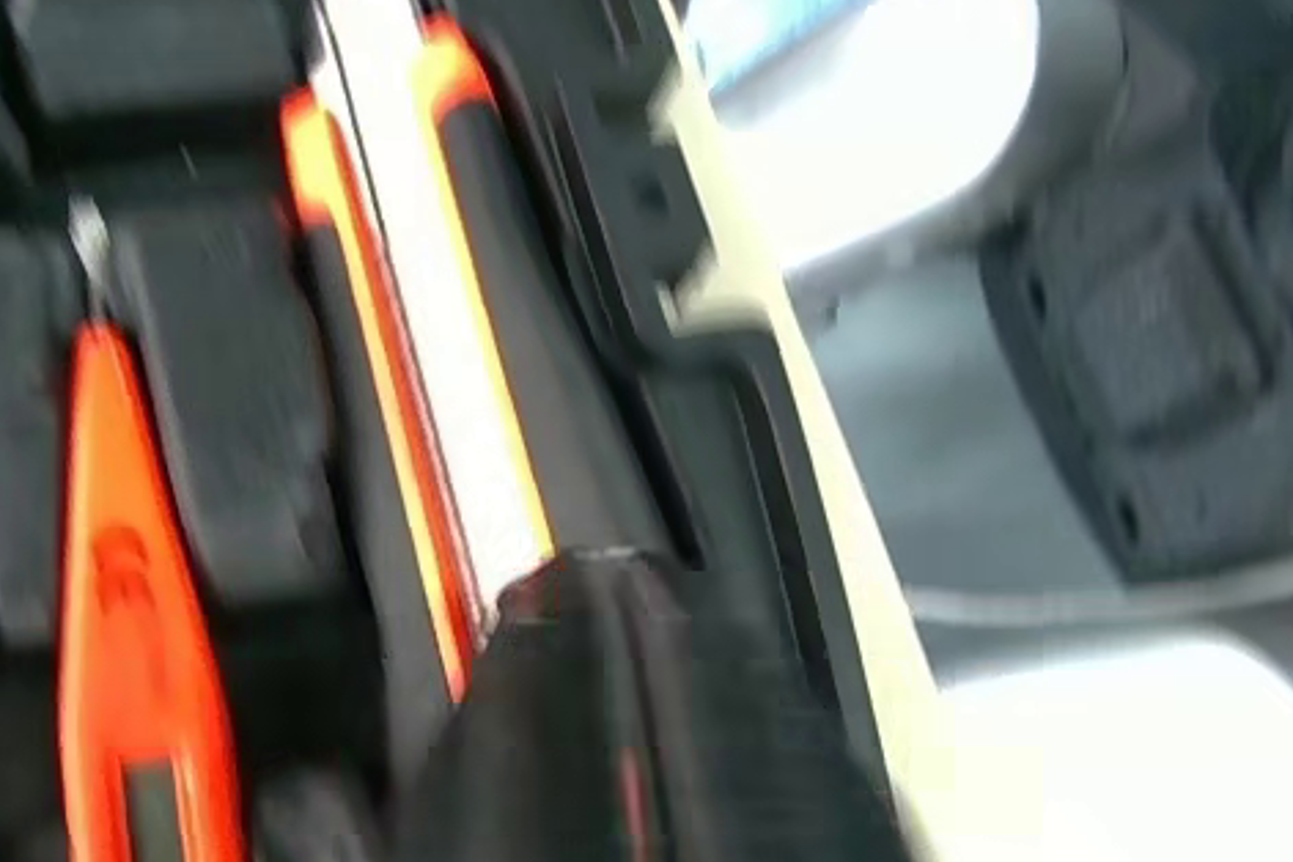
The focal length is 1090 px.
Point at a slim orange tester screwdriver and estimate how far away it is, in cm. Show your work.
Pixel: (146, 745)
Opposite edges: (62, 697), (218, 682)
Size in pixels = √((218 − 62)² + (697 − 682)²) = 157 px
Actual size ≈ 1.6 cm
Depth = focal length × actual size / size in pixels = 1090 × 1.6 / 157 = 11.1 cm
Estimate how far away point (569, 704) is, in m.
0.07
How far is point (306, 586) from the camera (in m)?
0.13
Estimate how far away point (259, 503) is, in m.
0.12
